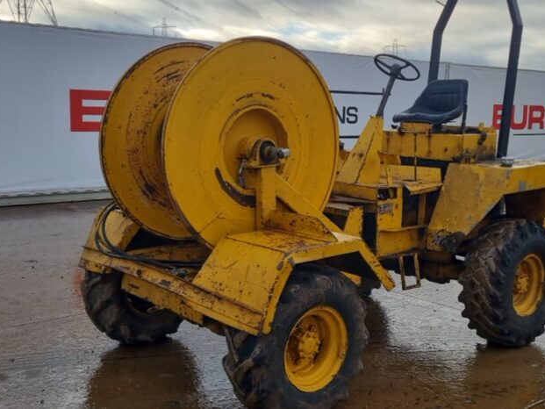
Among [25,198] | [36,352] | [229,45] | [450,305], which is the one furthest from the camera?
[25,198]

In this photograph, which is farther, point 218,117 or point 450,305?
point 450,305

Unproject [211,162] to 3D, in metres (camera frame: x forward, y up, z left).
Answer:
(3.54, 0.22, 0.32)

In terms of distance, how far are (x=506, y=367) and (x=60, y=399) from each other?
276cm

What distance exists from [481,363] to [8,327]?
330 centimetres

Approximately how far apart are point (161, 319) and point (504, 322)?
2.28 m

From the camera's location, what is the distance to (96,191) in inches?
429

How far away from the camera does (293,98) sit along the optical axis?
152 inches

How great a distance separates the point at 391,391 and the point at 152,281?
1.54 meters

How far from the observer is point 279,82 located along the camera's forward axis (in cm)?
376

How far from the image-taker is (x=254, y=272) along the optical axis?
3.27 m

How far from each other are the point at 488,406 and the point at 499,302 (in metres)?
0.87

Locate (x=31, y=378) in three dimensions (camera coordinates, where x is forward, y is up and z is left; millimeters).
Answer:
(4013, -1036, 1436)

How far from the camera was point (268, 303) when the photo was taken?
3.15 meters

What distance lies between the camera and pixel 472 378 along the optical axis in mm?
4188

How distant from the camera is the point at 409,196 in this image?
4.73 m

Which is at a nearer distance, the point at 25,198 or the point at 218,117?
the point at 218,117

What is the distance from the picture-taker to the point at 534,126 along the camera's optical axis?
1714 centimetres

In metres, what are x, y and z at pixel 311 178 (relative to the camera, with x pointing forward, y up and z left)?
(4.04, 0.15, -0.23)

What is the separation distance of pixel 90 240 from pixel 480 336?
2.70 meters

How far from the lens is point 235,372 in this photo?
321 centimetres

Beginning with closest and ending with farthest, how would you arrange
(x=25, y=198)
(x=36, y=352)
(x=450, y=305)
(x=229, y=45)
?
(x=229, y=45) < (x=36, y=352) < (x=450, y=305) < (x=25, y=198)

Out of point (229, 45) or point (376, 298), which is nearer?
point (229, 45)
